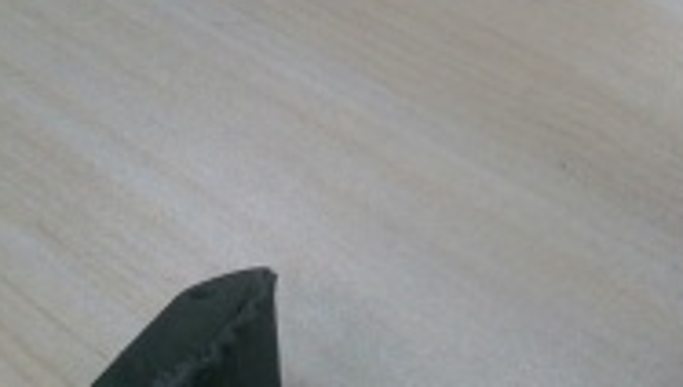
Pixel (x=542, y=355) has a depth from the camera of 4 in.
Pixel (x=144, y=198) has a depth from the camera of 5 in.
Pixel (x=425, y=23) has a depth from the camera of 6 in.
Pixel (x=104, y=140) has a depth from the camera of 6 in.
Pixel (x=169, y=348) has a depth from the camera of 3 in.
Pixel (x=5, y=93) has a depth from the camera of 6 in.
